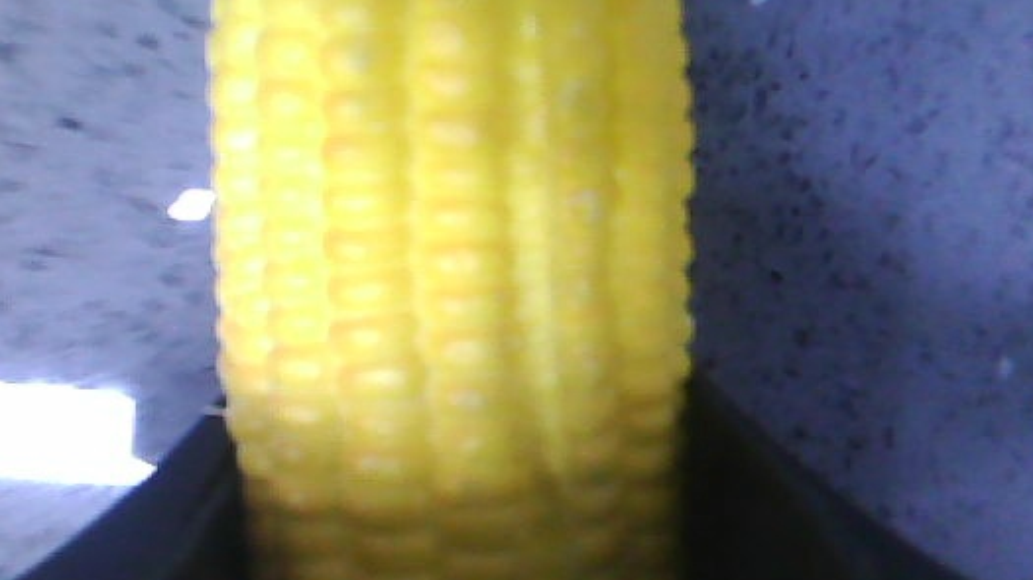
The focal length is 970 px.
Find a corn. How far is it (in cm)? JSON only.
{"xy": [453, 130], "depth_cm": 8.1}
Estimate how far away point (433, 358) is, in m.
0.08
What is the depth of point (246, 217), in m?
0.09
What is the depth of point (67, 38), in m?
0.15
